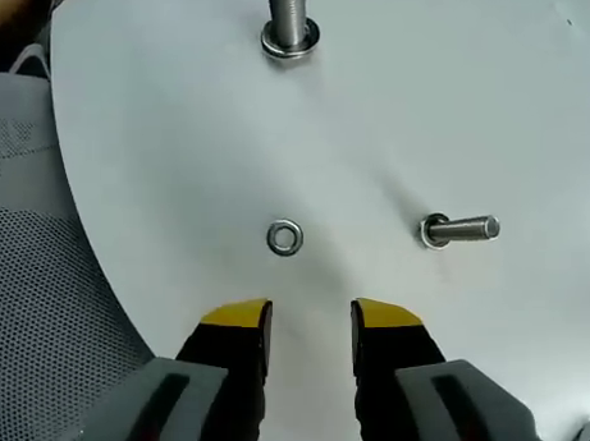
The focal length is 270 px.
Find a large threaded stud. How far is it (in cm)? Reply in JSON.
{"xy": [287, 9], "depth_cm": 11.3}
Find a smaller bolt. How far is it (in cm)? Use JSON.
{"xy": [458, 230], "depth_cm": 10.1}
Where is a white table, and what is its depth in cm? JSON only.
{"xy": [486, 70], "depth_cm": 15.9}
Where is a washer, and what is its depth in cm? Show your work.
Location: (283, 238)
Edge pixels: (266, 237), (303, 237)
Apparent span = 303 − 266 = 37 px
Actual span ≈ 2.0 cm
Depth = focal length × actual span ÷ apparent span = 270 × 2.0 ÷ 37 = 14.6 cm
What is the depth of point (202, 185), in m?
0.151
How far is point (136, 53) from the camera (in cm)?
17.4
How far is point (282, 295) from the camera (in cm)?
13.8
